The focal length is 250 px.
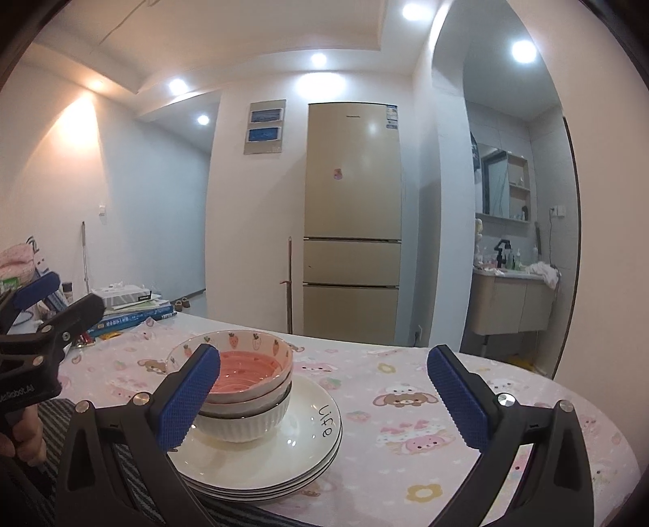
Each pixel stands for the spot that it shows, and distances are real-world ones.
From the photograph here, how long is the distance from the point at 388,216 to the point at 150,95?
2.655 m

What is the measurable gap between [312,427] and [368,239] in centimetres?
112.4

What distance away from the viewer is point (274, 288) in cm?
184.7

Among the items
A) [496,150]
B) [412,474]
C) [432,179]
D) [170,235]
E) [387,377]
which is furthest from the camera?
[170,235]

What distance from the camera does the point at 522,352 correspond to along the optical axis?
1693mm

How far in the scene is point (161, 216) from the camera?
2.641m

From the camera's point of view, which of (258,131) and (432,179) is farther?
(258,131)

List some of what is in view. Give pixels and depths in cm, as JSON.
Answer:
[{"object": "top pink-glazed strawberry-print ceramic bowl", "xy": [243, 367], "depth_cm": 25.6}, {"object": "pink cartoon tablecloth", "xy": [406, 405], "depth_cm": 30.3}, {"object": "ribbed white bowl", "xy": [248, 426], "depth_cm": 16.5}]

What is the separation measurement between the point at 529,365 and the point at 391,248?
1723 millimetres

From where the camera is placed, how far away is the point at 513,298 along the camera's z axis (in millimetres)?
1288

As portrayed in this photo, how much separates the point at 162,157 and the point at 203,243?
1.567 m

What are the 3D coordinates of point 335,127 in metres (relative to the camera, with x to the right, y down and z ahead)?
(0.061, -0.810, 1.217)

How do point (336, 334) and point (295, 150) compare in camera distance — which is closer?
point (336, 334)

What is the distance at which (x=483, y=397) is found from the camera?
2.48 inches

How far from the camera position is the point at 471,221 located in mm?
1275

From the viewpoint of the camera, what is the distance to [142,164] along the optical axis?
2.146 metres

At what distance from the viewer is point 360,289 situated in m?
1.308

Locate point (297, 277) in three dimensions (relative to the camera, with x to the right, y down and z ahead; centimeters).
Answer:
(-17.5, 3.0, 163.5)
